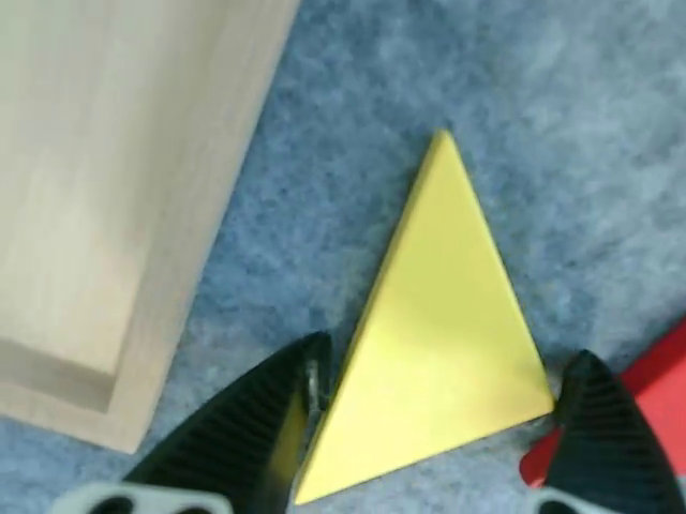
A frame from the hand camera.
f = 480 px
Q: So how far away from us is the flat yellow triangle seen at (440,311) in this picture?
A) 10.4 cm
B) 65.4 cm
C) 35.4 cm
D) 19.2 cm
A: A
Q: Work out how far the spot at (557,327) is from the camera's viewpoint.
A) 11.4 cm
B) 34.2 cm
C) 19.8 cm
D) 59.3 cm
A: A
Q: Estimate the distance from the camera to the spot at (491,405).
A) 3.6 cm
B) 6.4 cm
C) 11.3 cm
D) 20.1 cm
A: C
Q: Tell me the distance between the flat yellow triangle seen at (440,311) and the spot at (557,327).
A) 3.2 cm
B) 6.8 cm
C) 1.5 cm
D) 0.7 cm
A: A
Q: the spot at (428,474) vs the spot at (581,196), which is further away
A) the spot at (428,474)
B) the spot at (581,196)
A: A
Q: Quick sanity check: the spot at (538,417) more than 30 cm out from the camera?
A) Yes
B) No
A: B
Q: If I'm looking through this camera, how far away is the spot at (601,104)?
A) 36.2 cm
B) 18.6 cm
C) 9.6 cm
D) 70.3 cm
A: C
